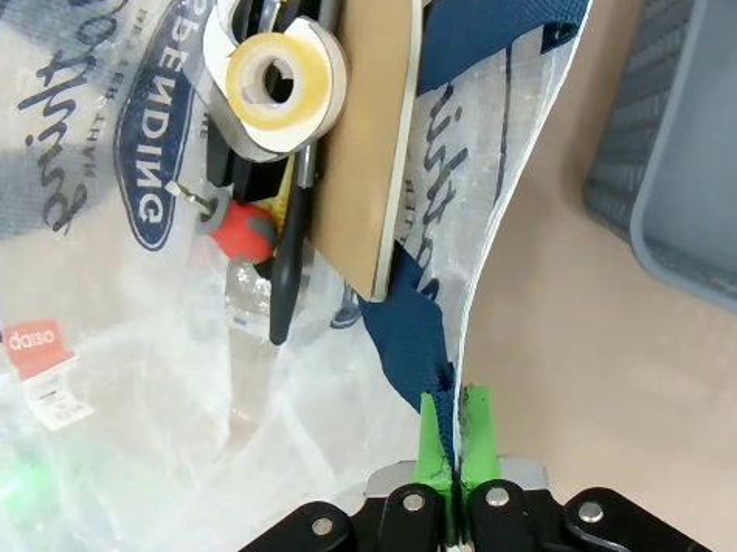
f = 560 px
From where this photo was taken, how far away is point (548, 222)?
34.6 cm or so.

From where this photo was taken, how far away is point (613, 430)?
37.1 cm or so.

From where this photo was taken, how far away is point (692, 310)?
34.8 cm or so.

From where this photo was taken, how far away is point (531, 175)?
33.9 cm or so.

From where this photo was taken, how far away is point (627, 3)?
30.8 cm or so.

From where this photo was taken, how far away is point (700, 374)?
35.8 cm or so.

